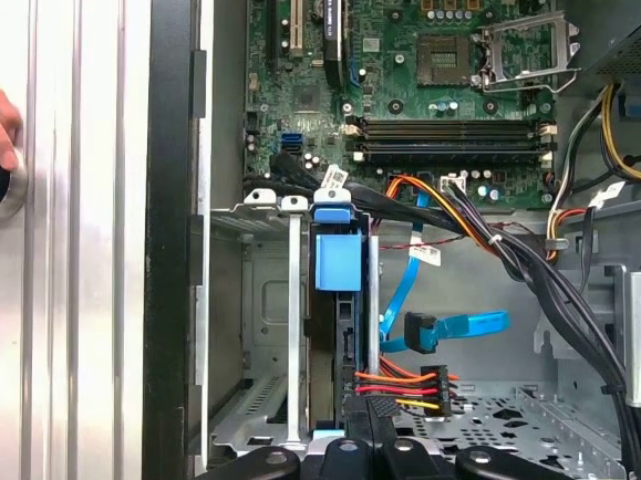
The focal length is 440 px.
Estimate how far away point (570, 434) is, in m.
0.25
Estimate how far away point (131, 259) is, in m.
0.37
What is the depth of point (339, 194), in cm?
20.5
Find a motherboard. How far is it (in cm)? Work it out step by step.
Position in the image: (365, 66)
Edges: (247, 93), (551, 93)
Apparent span = 551 - 247 = 304 px
Real span ≈ 24.1 cm
Distance from the camera = focal length · real span / apparent span = 440 · 24.1 / 304 = 34.9 cm
